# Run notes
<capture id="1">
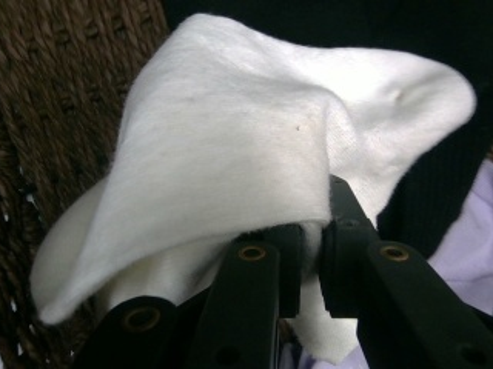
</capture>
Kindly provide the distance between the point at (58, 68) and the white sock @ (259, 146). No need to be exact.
10 cm.
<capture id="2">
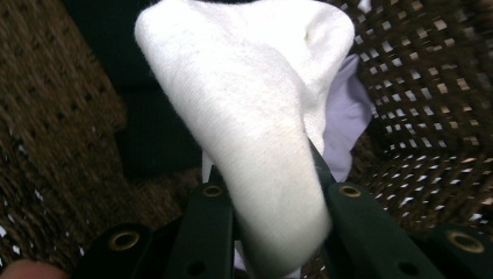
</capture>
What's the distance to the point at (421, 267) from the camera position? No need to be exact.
5 cm.
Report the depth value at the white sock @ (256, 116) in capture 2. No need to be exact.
7 cm.
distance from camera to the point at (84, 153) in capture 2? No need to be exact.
18 cm.
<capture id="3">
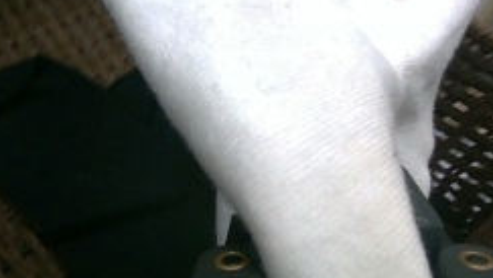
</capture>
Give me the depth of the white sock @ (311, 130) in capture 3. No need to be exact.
7 cm.
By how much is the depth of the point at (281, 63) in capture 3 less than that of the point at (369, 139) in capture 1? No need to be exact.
3 cm.
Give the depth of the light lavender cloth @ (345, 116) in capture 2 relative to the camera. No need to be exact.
22 cm.
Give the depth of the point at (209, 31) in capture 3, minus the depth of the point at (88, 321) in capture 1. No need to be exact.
-6 cm.
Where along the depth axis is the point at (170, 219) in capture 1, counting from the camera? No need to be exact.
8 cm.
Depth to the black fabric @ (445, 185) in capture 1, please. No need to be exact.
14 cm.
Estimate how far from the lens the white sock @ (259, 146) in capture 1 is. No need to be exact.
9 cm.
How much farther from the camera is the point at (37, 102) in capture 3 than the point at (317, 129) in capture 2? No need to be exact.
13 cm.
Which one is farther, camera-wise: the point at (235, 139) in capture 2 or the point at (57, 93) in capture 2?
The point at (57, 93) in capture 2.
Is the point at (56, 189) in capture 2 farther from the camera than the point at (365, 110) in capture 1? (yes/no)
Yes.
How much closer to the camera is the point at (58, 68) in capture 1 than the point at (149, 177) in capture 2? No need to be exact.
5 cm.
